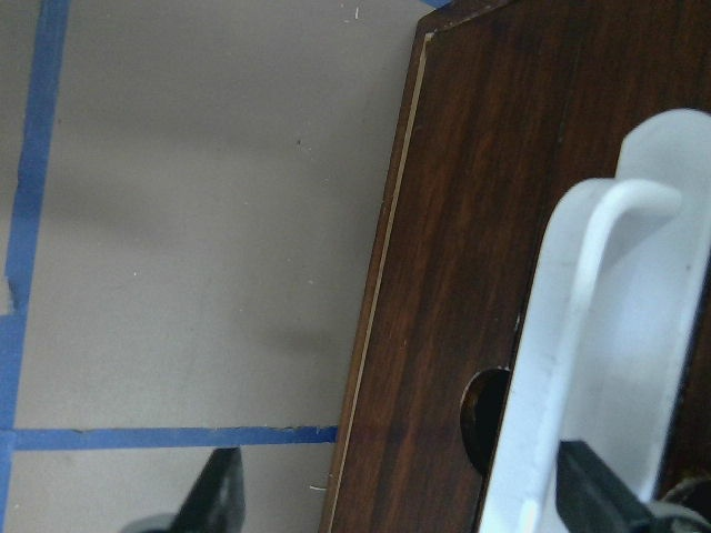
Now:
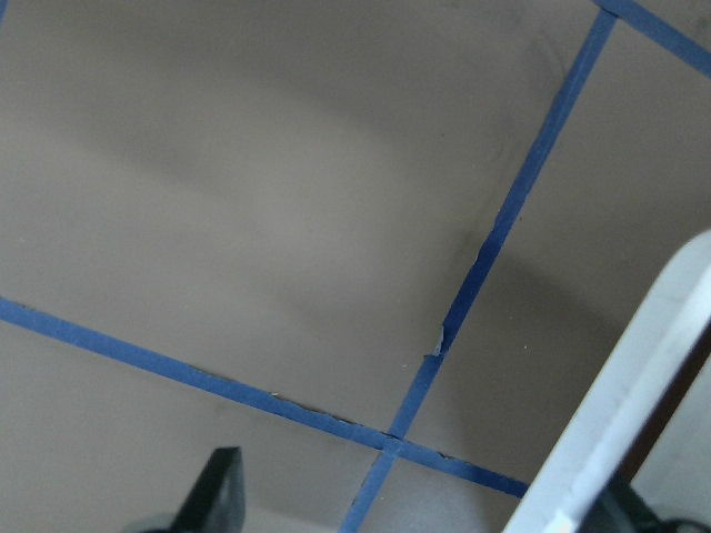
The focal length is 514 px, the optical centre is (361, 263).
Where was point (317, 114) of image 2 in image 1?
out of view
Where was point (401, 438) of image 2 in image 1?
[10, 427]
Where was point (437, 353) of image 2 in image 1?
[14, 311]
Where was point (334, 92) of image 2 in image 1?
out of view
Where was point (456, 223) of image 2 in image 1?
out of view
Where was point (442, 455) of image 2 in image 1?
[78, 431]
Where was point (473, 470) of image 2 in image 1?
[129, 435]
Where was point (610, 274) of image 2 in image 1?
[212, 166]
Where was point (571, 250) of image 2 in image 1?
[150, 146]
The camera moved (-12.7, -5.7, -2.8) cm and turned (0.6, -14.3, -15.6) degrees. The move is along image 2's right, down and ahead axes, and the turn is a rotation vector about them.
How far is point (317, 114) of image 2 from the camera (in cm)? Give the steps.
In image 1: out of view, so can't triangulate
Depth by eye ~ 23.2 cm
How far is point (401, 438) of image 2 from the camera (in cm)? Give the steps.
In image 1: (10, 427)
Lens distortion: small
Without the rotation = (10, 427) rotated by (-0.6, 14.3, 15.6) degrees = (146, 340)
Shift in x = 146 - 401 = -255 px
Pixels from centre = 146 - 361 = -215 px
Depth = (focal length * move right - pixels from centre * move ahead) / shift = (514 * (-12.7) - (-215) * (-2.8)) / (-255) = (-6527.8 - 602) / (-255) = -7129.8 / (-255) = 28.0 cm
